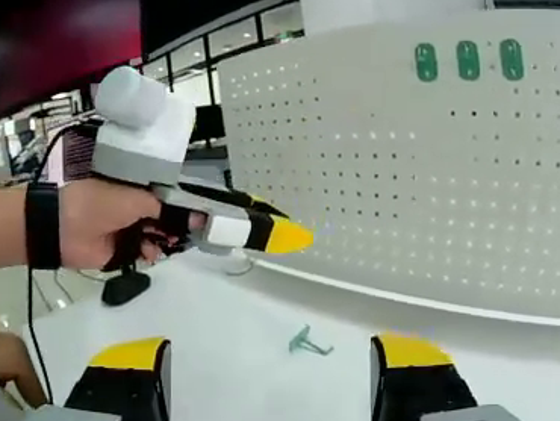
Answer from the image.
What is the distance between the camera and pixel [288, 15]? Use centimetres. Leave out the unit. 338
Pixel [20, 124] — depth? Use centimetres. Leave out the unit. 382
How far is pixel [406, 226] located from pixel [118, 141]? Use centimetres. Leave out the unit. 34
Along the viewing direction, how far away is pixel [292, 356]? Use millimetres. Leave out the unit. 353
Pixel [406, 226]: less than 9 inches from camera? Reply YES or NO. NO
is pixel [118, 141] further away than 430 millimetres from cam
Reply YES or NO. NO
